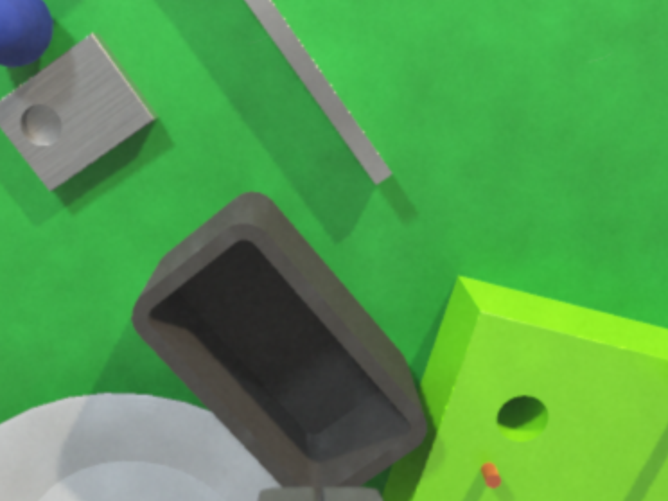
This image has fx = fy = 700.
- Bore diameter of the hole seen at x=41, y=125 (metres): 0.021 m
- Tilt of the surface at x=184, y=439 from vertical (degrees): 74 deg
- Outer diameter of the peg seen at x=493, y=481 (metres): 0.008 m
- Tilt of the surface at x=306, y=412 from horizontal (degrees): 1 deg
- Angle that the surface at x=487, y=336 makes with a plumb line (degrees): 90 deg
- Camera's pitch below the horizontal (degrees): 72 deg
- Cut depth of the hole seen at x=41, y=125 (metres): 0.008 m
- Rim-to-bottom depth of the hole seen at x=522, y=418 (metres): 0.033 m
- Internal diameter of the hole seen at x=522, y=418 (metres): 0.026 m
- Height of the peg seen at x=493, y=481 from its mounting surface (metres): 0.010 m
